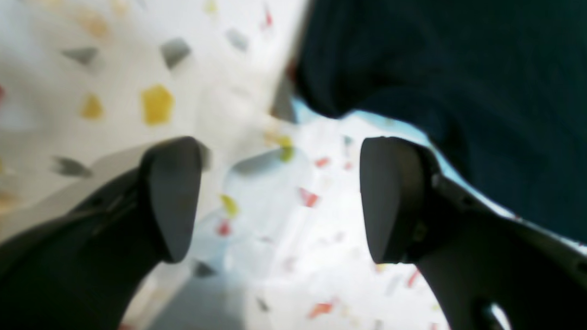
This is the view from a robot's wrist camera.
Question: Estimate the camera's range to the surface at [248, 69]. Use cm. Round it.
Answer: 12

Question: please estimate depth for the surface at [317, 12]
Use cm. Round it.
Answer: 13

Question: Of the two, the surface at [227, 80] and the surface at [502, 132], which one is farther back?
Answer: surface at [502, 132]

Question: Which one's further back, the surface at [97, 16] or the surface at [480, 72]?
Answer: surface at [480, 72]

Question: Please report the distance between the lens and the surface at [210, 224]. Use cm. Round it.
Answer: 12

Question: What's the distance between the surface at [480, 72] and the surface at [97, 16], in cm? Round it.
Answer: 21

